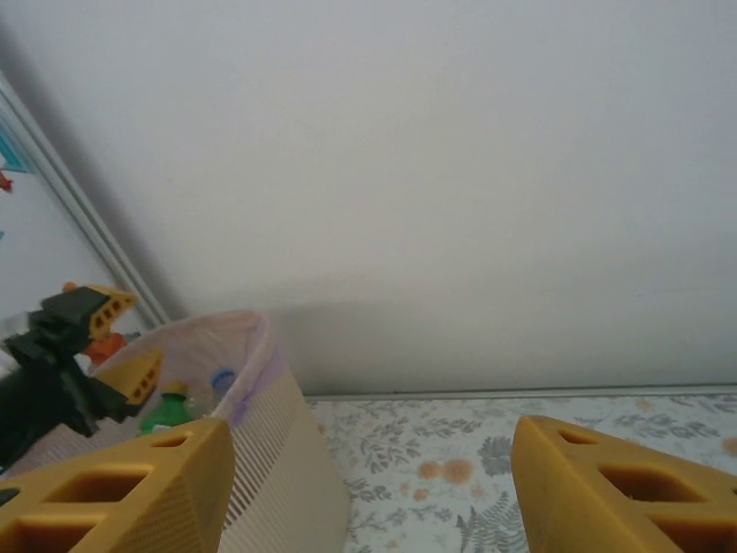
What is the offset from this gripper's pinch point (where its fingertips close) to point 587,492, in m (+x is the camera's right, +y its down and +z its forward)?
(0.030, -0.003, -0.029)

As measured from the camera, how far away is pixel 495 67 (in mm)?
496

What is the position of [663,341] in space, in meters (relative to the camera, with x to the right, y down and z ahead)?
(0.399, 0.090, 0.610)

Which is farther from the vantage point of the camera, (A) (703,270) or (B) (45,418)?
(A) (703,270)

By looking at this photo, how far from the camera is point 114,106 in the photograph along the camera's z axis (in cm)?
69.1

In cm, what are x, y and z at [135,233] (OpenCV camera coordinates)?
(-42.9, -7.7, 82.6)

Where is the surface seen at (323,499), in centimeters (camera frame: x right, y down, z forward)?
(-5.6, 26.9, 54.3)

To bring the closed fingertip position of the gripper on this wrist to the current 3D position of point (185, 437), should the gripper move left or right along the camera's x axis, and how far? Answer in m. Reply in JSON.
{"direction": "left", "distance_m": 0.034}

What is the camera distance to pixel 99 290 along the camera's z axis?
39.4 centimetres

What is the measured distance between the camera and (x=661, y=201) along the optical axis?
516mm

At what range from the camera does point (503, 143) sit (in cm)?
53.7

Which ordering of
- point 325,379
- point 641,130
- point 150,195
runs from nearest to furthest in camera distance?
point 641,130, point 150,195, point 325,379

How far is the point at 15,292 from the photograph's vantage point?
2.181 ft

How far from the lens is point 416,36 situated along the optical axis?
0.505m

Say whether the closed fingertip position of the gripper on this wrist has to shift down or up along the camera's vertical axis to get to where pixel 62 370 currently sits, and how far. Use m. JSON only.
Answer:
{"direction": "down", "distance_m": 0.043}

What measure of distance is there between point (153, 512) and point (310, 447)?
0.504m

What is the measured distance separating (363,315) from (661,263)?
429 millimetres

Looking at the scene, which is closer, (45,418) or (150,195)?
(45,418)

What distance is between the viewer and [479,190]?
57.8 cm

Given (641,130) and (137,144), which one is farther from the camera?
(137,144)

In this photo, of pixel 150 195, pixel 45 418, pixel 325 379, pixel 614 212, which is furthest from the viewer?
pixel 325 379

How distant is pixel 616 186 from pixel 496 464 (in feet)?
1.240

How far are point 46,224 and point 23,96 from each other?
0.201 meters

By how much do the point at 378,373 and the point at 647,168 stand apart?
1.722 feet

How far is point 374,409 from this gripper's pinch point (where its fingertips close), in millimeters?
693

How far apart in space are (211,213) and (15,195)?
283 mm

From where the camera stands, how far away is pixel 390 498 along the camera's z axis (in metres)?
0.605
